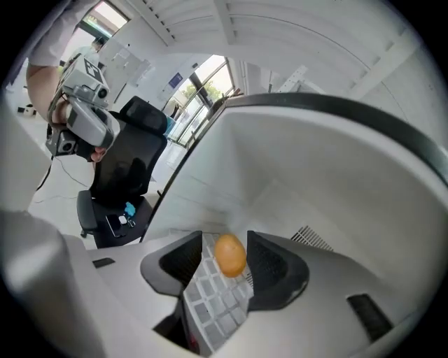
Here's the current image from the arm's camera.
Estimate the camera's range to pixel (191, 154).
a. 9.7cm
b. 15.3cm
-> b
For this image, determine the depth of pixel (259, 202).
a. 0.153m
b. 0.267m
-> b
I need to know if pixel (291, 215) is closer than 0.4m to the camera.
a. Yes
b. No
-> a
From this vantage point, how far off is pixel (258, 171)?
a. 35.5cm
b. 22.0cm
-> b
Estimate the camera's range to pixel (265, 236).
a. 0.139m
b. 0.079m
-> b
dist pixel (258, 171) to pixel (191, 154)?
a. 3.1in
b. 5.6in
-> b
